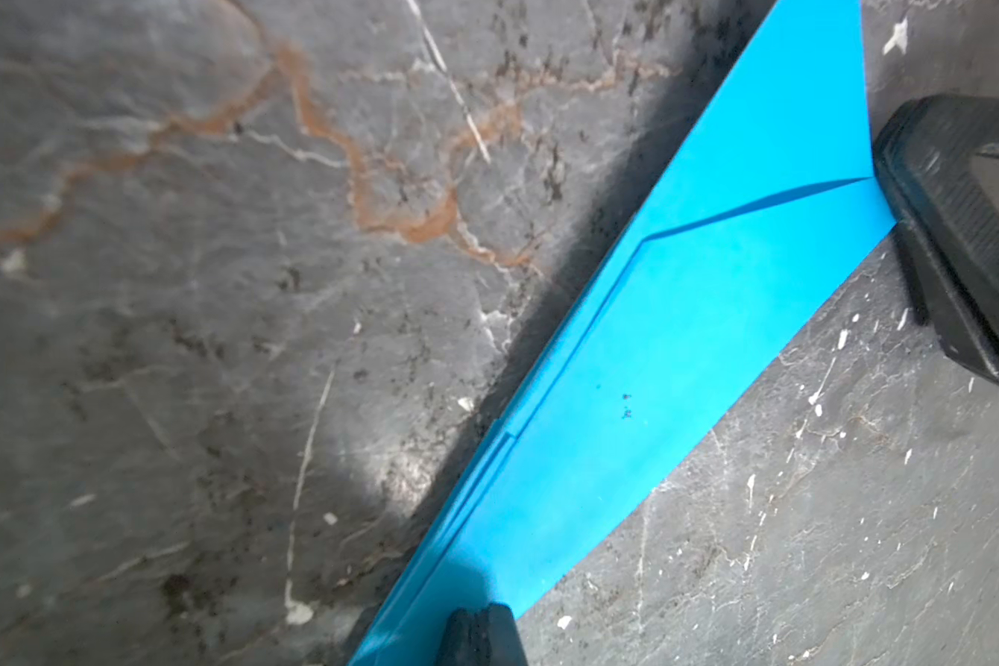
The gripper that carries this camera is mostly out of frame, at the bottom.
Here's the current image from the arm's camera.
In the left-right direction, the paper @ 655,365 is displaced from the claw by 1.5 in right.
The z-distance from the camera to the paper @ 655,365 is 4.1 in.
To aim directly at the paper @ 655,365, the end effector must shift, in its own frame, up.
